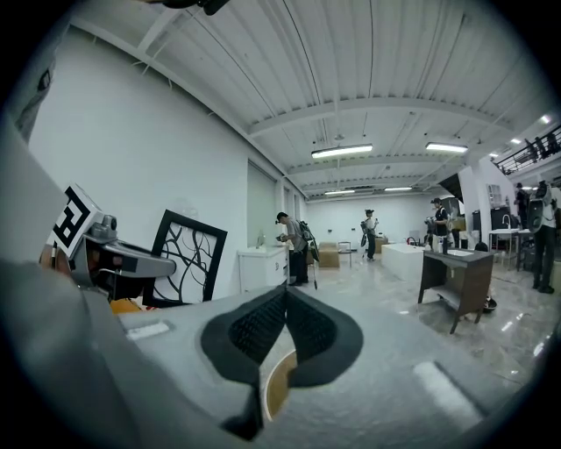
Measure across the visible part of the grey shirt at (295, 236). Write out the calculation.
Physical span ≈ 68.8 cm
Edge pixels: (288, 217), (301, 250)
Span in pixels = √((301 − 288)² + (250 − 217)²) = 35 px
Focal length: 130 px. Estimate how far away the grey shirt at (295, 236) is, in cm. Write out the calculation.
Depth = focal length × physical span / span in pixels = 130 × 68.8 / 35 = 255.5 cm
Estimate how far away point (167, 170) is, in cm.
103.5
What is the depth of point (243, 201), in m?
2.176
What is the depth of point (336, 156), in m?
3.127
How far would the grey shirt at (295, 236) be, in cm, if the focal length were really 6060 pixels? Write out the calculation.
Depth = focal length × physical span / span in pixels = 6060 × 68.8 / 35 = 11912.2 cm
